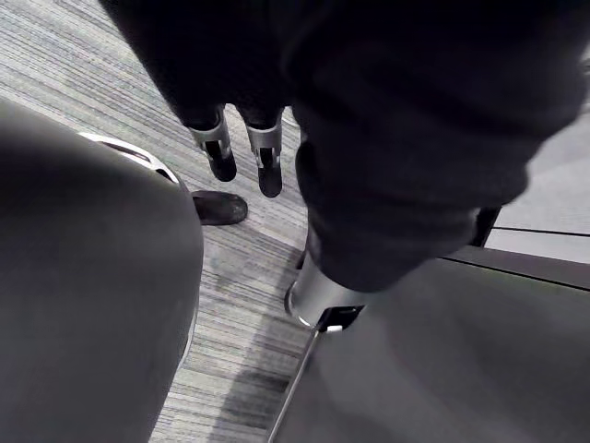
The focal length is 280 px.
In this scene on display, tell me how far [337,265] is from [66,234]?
10.5 centimetres

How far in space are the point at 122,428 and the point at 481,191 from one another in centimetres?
18.2

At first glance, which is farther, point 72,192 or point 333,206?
point 72,192

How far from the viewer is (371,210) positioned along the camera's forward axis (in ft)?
0.24

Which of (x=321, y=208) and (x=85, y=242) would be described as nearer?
(x=321, y=208)

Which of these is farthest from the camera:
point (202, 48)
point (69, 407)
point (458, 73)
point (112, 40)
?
point (112, 40)

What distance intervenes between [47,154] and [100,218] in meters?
0.03

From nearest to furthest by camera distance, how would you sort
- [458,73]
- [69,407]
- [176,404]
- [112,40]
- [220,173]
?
[458,73]
[69,407]
[220,173]
[112,40]
[176,404]

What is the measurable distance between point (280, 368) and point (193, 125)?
0.67 metres

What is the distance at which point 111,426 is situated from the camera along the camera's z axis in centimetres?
12.8

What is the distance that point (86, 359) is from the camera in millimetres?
113

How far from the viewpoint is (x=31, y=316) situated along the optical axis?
9.2 centimetres

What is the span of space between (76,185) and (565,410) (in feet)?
0.91

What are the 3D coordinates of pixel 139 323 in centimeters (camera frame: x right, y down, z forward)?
(-8.3, 4.7, 14.3)

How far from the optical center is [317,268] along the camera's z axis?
9.8cm

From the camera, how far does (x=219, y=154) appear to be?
0.18 meters

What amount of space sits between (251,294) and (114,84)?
47.7 centimetres

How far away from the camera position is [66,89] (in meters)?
0.47

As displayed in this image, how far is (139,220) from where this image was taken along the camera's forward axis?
5.97 inches

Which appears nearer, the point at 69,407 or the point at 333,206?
the point at 333,206

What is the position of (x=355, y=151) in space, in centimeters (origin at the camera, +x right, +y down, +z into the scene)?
(1.2, -1.8, 6.5)

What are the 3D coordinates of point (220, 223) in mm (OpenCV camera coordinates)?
(-164, -15, 560)

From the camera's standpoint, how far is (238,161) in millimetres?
571
